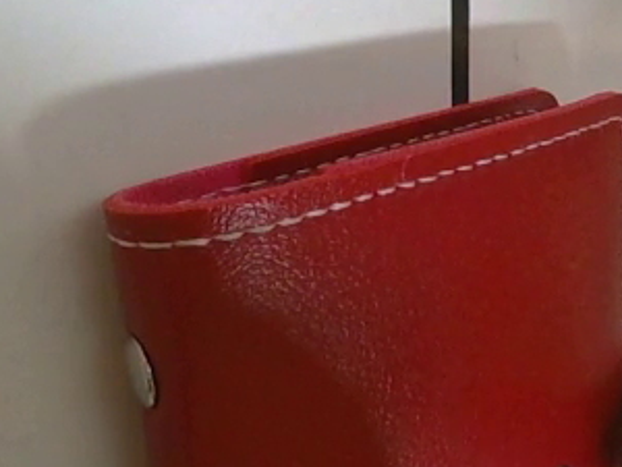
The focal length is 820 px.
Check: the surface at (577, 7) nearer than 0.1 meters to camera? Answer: no
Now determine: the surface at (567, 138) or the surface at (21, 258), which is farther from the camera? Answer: The more distant is the surface at (567, 138).
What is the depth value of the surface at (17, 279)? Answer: Close to 0.076 meters.
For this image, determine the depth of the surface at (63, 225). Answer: 0.078 meters from the camera.
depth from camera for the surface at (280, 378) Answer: 0.080 meters.
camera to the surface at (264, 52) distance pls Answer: 0.090 meters.
